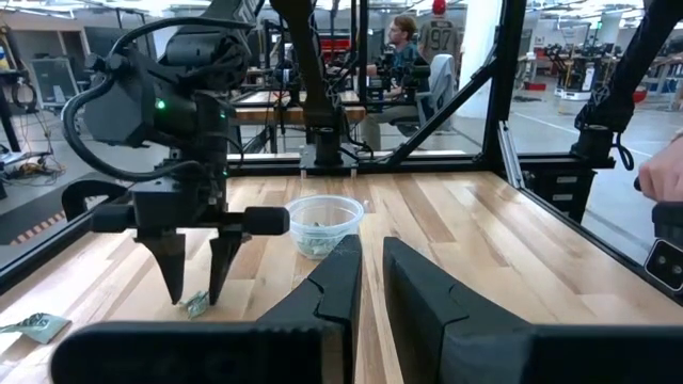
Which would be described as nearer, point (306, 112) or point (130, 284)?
point (130, 284)

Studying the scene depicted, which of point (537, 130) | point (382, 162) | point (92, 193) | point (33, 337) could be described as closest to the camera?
point (33, 337)

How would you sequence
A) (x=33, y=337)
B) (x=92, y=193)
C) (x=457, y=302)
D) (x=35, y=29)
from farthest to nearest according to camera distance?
(x=35, y=29)
(x=92, y=193)
(x=33, y=337)
(x=457, y=302)

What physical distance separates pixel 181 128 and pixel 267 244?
225mm

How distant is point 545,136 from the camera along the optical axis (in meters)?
3.205

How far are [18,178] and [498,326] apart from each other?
4212 mm

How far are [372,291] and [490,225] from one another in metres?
0.248

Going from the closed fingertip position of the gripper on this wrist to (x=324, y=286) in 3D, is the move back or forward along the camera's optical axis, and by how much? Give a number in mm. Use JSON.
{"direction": "back", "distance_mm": 38}

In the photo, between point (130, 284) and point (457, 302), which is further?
point (130, 284)

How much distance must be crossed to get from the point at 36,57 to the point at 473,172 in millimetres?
5005

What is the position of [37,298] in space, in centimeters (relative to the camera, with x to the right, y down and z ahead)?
(-34.1, 11.4, 38.0)

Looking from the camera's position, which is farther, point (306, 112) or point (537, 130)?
point (537, 130)

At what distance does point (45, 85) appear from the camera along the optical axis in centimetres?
365.5

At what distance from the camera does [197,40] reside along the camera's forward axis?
0.332 meters

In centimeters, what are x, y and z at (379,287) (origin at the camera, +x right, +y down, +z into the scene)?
(4.0, 10.5, 39.4)

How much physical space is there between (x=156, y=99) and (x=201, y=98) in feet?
0.177

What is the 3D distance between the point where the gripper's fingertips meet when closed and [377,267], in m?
0.332

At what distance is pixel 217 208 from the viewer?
347mm

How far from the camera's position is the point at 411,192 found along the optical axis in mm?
662

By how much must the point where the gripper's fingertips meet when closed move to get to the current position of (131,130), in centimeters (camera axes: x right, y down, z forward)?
(-17.2, -6.8, 15.2)

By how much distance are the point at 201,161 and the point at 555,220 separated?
0.522m

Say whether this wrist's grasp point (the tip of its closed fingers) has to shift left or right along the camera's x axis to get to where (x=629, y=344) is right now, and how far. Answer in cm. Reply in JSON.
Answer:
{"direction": "right", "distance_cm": 1.9}

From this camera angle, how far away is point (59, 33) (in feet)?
12.961

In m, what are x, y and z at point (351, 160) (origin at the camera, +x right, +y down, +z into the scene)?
(0.016, -0.078, 0.772)

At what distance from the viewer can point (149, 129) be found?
0.897 feet

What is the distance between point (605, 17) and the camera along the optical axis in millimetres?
4041

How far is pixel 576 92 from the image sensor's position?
13.830 ft
